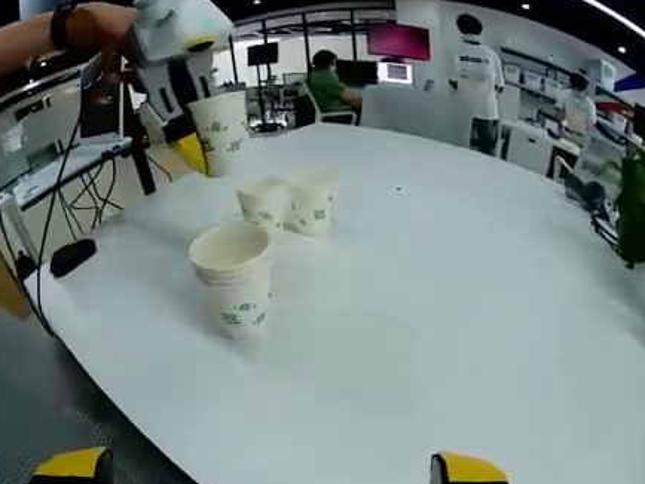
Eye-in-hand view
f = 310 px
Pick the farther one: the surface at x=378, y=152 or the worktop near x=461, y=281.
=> the surface at x=378, y=152
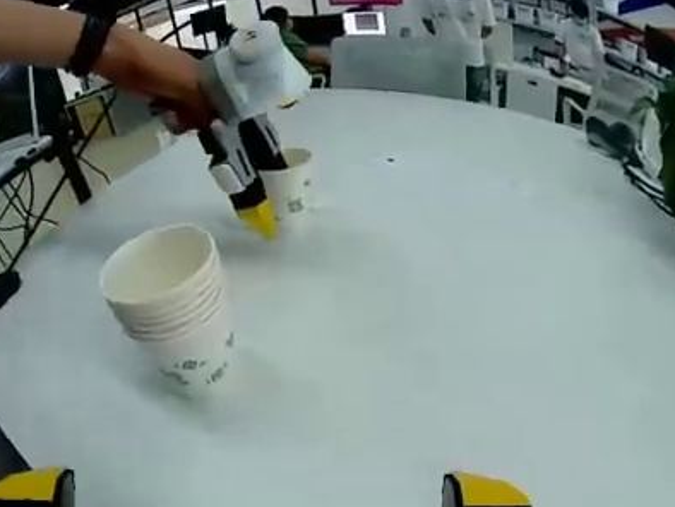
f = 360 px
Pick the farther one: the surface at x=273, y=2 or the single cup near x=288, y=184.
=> the surface at x=273, y=2
